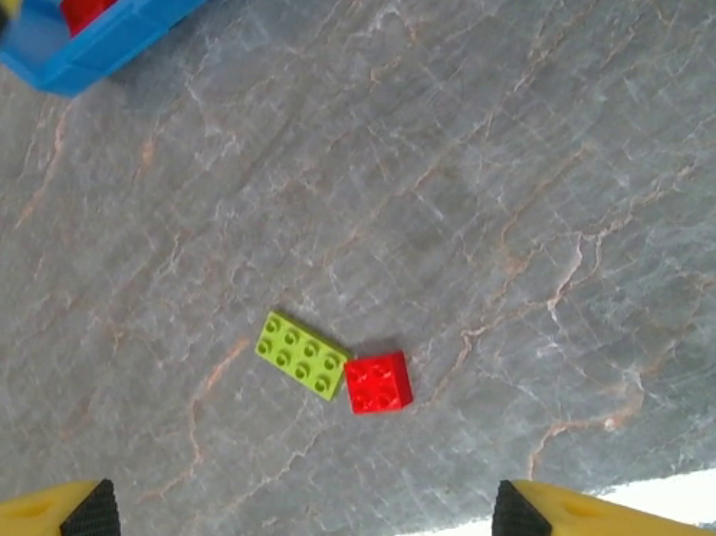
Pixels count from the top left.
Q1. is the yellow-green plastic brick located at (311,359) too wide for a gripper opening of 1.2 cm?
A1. yes

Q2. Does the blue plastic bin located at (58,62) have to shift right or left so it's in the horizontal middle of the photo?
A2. right

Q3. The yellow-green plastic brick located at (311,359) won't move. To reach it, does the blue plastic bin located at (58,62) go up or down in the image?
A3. down

